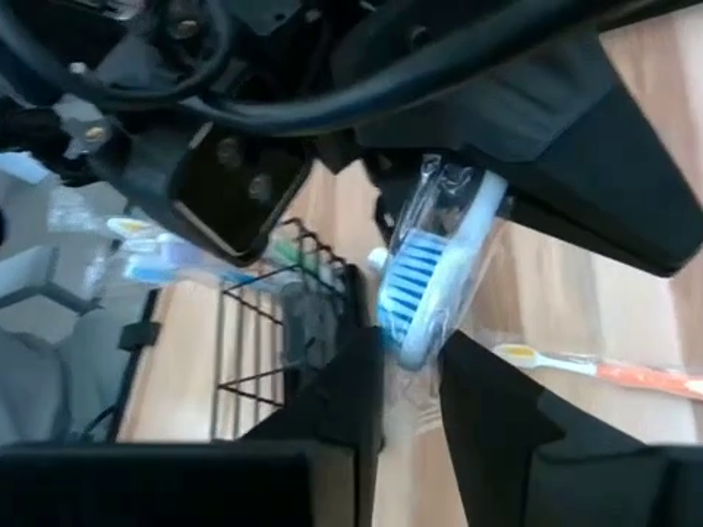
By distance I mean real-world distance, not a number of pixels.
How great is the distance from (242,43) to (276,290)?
0.260m

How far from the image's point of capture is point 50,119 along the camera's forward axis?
674mm

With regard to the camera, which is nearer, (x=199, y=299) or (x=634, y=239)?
(x=634, y=239)

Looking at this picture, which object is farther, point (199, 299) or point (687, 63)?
point (199, 299)

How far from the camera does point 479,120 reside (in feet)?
0.321

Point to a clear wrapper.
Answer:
(425,278)

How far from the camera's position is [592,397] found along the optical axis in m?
0.297

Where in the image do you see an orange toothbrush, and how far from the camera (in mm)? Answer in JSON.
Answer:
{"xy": [659, 384], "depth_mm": 278}

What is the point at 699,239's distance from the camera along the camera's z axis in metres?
0.090

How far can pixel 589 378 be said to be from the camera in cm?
30.2

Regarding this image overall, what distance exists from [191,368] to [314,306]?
0.219 metres

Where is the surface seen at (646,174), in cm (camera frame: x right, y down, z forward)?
(5.9, -1.8, 9.3)

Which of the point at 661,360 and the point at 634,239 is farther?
the point at 661,360

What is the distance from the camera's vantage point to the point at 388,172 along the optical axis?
14.4 cm

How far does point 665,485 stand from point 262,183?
126mm

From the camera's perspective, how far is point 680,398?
27.4cm

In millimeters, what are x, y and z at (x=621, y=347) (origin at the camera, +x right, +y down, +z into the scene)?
(176, 55, 301)

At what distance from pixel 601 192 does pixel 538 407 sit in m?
0.050

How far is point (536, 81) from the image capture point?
0.097 m
